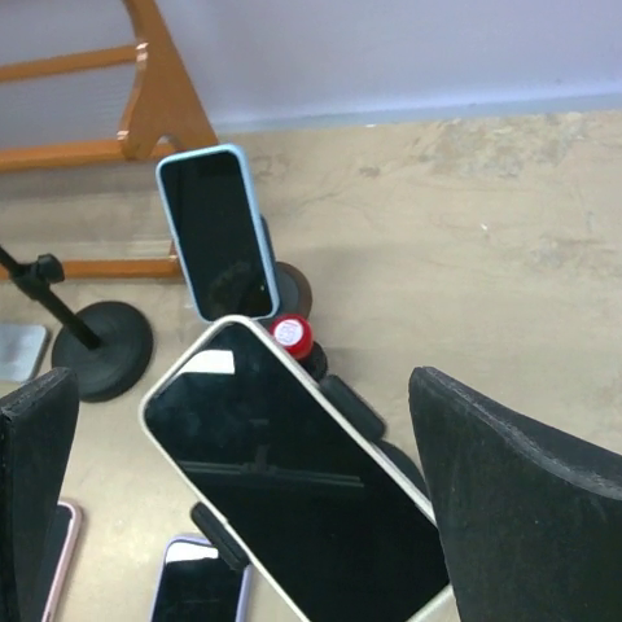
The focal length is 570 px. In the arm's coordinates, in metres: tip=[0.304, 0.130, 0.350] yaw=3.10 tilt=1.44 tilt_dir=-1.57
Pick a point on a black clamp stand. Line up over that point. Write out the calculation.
Black clamp stand: pixel (103, 346)
Where the gripper would land: (320, 481)
Gap right in the image: about -0.247 m
Gap up in the image: about 0.206 m
Image right, in the arm's axes = (cos(yaw), sin(yaw)) = (cos(3.10), sin(3.10)) = (-0.999, 0.042)
Image up, in the arm's axes = (-sin(yaw), cos(yaw)) = (-0.042, -0.999)
Move = gap right * image right + gap up * image up = -0.247 * (-0.999, 0.042) + 0.206 * (-0.042, -0.999) = (0.238, -0.216) m
Target = tip + move = (0.304, 0.130) + (0.238, -0.216) = (0.542, -0.086) m
Length of the move = sqrt(0.238^2 + (-0.216)^2) = 0.321 m
Lined up already (within 0.02 m)? 0.321 >= 0.02, so no
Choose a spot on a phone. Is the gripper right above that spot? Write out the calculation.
Phone: pixel (205, 187)
Where the gripper would land: (320, 481)
Gap right in the image: about -0.088 m
Gap up in the image: about 0.258 m
Image right, in the arm's axes = (cos(yaw), sin(yaw)) = (cos(3.10), sin(3.10)) = (-0.999, 0.042)
Image up, in the arm's axes = (-sin(yaw), cos(yaw)) = (-0.042, -0.999)
Move = gap right * image right + gap up * image up = -0.088 * (-0.999, 0.042) + 0.258 * (-0.042, -0.999) = (0.077, -0.261) m
Target = tip + move = (0.304, 0.130) + (0.077, -0.261) = (0.381, -0.131) m
Length of the move = sqrt(0.077^2 + (-0.261)^2) = 0.272 m
Lined up (within 0.02 m)? 0.272 >= 0.02, so no
